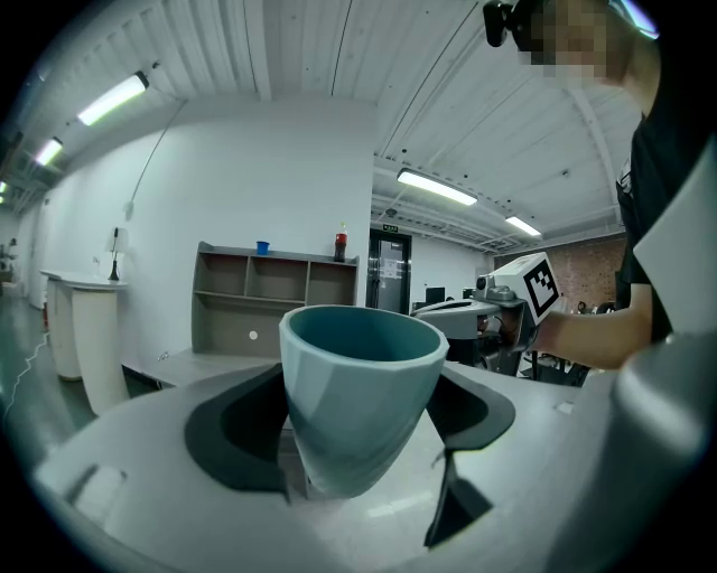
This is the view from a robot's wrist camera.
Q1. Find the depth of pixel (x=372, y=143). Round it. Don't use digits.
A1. One hundred twelve centimetres.

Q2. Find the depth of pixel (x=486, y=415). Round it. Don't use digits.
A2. Five centimetres.

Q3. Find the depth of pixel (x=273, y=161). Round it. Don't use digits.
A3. Ninety-three centimetres.

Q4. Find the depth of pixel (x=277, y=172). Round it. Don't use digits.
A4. Ninety-four centimetres.

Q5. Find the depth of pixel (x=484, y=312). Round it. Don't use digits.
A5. Sixteen centimetres.

